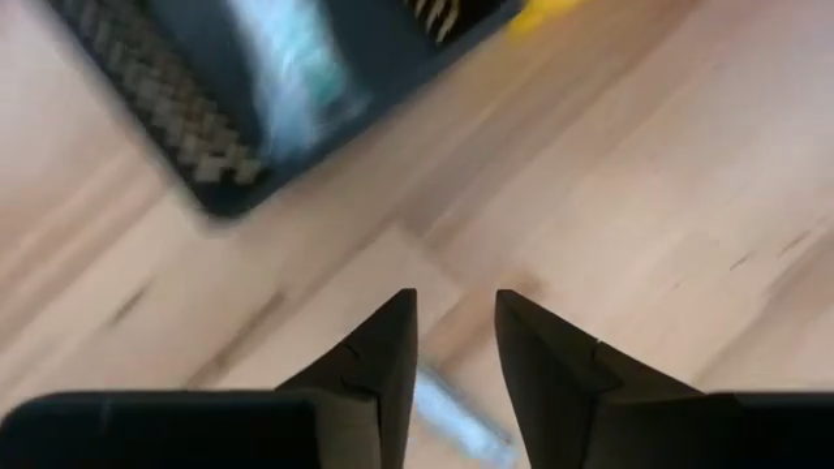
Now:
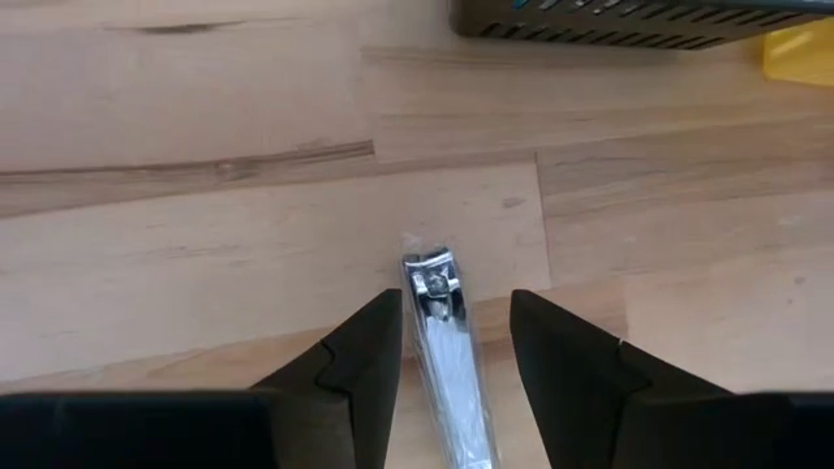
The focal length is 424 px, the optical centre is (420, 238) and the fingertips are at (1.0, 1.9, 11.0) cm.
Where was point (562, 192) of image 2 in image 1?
[429, 228]
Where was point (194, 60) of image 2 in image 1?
[151, 317]
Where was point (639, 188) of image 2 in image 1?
[479, 185]
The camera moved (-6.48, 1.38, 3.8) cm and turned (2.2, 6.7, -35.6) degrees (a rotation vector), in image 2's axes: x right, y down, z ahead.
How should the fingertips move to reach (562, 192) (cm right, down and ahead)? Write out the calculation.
In image 1: (429, 228)
Lens distortion: small
Without the rotation = (429, 228) rotated by (-2.2, -6.7, 35.6) degrees = (382, 235)
Disparity in x = 382 − 562 = -180 px
Pixels from centre = 382 − 420 = -38 px
Depth = (focal length × move right − pixels from centre × move ahead) ÷ disparity = (424 × (-6.48) − (-38) × 3.8) ÷ (-180) = (-2747.52 − (-144.4)) ÷ (-180) = -2603.12 ÷ (-180) = 14.5 cm
Right of the camera = (x − centre x) × depth ÷ focal length = (562 − 420) × 14.5 ÷ 424 = 4.9 cm
Down from the camera = (y − centre y) × depth ÷ focal length = (192 − 238) × 14.5 ÷ 424 = -1.6 cm
Offset = (right, down, depth) − fingertips = (4.9, -1.6, 14.5) − (1.0, 1.9, 11.0) = (3.9, -3.5, 3.5) cm
Between the fingers? no
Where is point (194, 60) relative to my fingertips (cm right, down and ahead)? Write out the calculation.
In image 1: (151, 317)
Lens distortion: small
Without the rotation = (151, 317) rotated by (-2.2, -6.7, 35.6) degrees = (78, 137)
Disparity in x = 78 − 194 = -116 px
Pixels from centre = 78 − 420 = -342 px
Depth = (focal length × move right − pixels from centre × move ahead) ÷ disparity = (424 × (-6.48) − (-342) × 3.8) ÷ (-116) = (-2747.52 − (-1299.6)) ÷ (-116) = -1447.92 ÷ (-116) = 12.5 cm
Right of the camera = (x − centre x) × depth ÷ focal length = (194 − 420) × 12.5 ÷ 424 = -6.7 cm
Down from the camera = (y − centre y) × depth ÷ focal length = (60 − 238) × 12.5 ÷ 424 = -5.2 cm
Offset = (right, down, depth) − fingertips = (-6.7, -5.2, 12.5) − (1.0, 1.9, 11.0) = (-7.7, -7.1, 1.5) cm
Between the fingers? no
